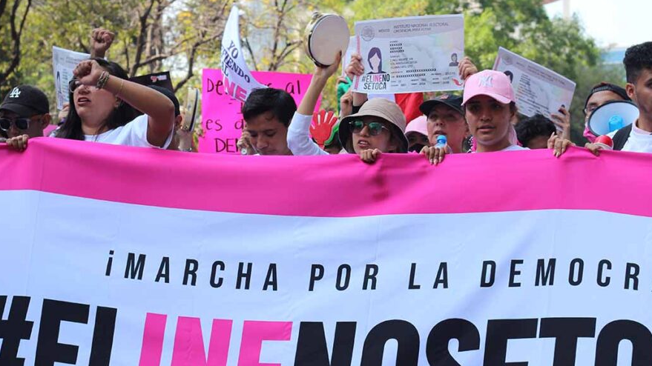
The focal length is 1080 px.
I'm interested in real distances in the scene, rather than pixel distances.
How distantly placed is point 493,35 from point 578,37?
28.6 feet

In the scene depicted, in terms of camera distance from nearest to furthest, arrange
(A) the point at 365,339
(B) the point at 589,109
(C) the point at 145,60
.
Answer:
1. (A) the point at 365,339
2. (B) the point at 589,109
3. (C) the point at 145,60

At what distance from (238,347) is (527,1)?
50.7 m

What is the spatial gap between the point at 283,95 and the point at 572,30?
51400 mm

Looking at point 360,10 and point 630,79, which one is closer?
point 630,79

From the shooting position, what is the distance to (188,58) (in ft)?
67.8

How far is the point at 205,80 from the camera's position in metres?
8.35

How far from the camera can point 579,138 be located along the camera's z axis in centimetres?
4881

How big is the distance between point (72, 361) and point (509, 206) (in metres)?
1.85

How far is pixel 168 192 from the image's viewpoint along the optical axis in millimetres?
4572

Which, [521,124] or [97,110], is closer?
[97,110]

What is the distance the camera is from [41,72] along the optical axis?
27438 millimetres

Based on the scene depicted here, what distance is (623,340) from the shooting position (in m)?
3.99

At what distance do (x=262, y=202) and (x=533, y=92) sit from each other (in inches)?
99.9

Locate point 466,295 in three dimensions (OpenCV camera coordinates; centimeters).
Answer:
(54, 44, 418)

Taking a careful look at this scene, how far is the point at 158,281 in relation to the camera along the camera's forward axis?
4412 millimetres

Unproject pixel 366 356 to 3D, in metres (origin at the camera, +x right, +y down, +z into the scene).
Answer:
(0.16, 0.68, 4.19)

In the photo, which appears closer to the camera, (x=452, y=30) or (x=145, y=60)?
(x=452, y=30)

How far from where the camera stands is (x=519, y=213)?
14.0 ft

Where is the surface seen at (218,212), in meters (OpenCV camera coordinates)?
(-0.45, 0.12, 4.52)

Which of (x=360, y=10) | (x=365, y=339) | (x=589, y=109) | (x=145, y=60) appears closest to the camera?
(x=365, y=339)

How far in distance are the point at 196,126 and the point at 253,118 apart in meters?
15.0

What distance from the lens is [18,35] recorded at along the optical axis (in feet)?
60.1
